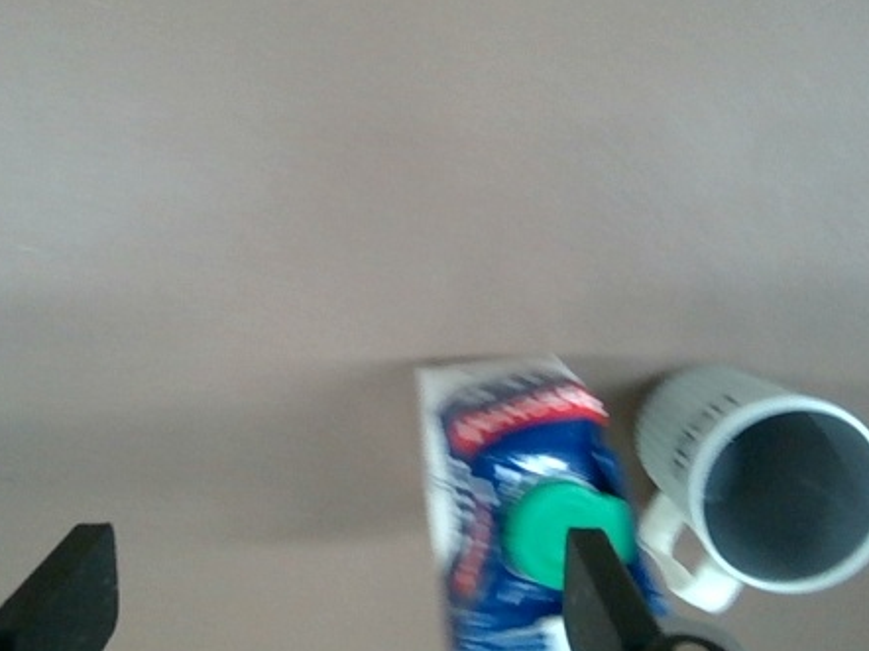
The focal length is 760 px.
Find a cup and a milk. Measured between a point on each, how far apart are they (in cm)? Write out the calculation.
Cup: at (775, 482), depth: about 39.5 cm
Milk: at (521, 561), depth: about 21.7 cm
Offset across the image: about 16.6 cm
Depth offset = 39.5 - 21.7 = 17.8 cm
Straight-line distance = sqrt(offset across the image^2 + depth offset^2) = sqrt(16.6^2 + 17.8^2) = 24.3 cm
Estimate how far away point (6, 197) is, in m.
0.42
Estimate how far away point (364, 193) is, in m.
0.41
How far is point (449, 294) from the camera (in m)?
0.41
